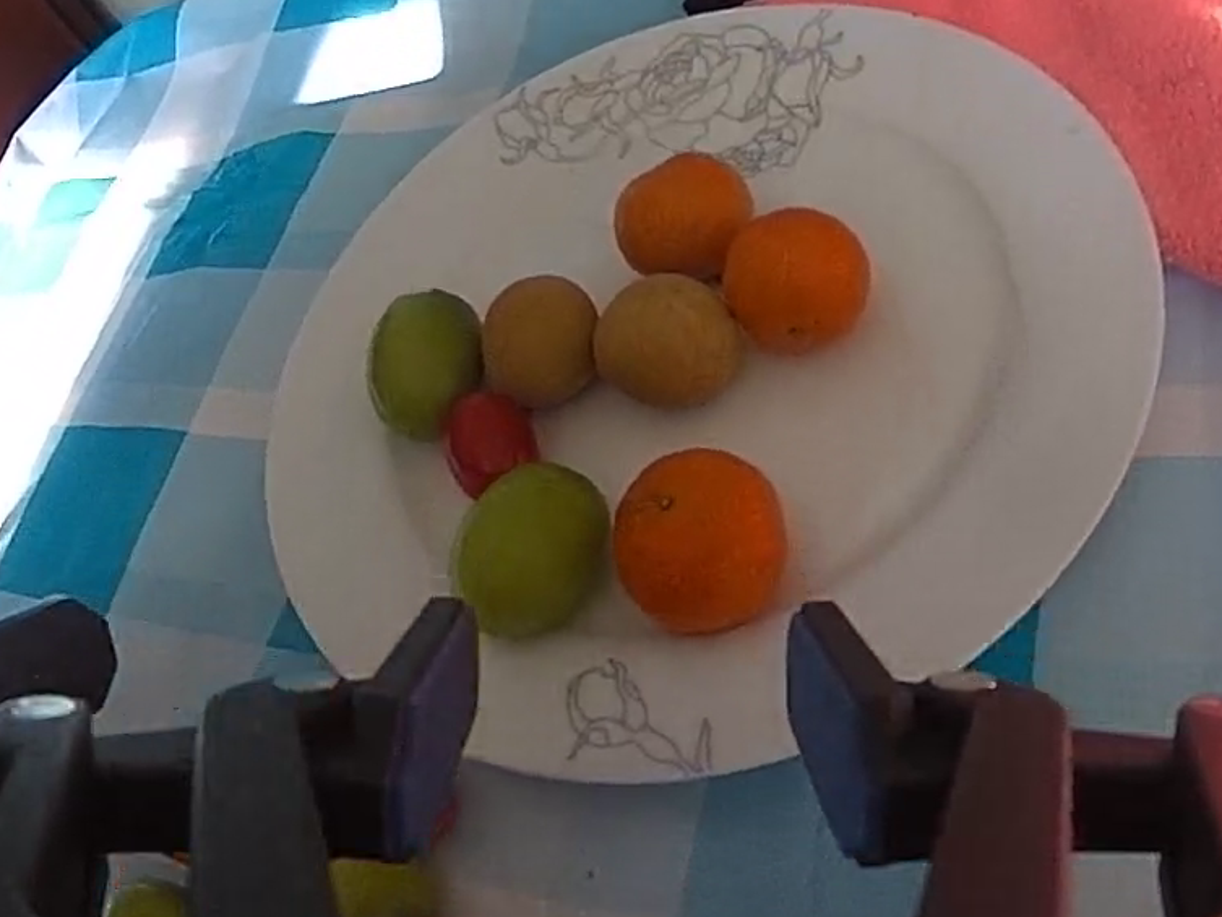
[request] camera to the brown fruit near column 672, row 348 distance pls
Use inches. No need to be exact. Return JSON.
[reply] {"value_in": 10}
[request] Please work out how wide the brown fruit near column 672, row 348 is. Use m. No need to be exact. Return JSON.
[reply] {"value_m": 0.03}
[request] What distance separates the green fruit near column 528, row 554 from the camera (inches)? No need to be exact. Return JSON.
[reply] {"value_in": 9}
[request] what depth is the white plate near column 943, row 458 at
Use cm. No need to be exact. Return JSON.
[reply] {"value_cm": 23}
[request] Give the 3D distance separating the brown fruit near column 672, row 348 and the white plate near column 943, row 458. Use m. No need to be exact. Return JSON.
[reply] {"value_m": 0.06}
